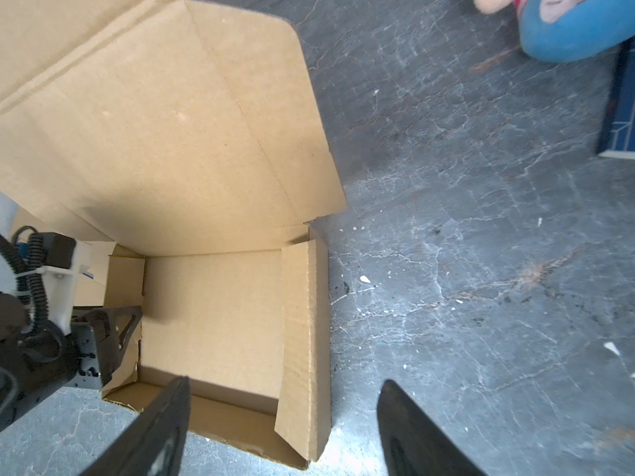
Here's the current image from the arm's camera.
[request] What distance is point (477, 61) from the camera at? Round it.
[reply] ~25 cm
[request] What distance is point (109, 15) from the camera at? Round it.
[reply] ~9 cm
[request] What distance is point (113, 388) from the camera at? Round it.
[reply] ~29 cm
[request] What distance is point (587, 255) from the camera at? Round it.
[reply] ~21 cm
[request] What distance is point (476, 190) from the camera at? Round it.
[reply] ~24 cm
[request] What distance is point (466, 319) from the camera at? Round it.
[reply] ~23 cm
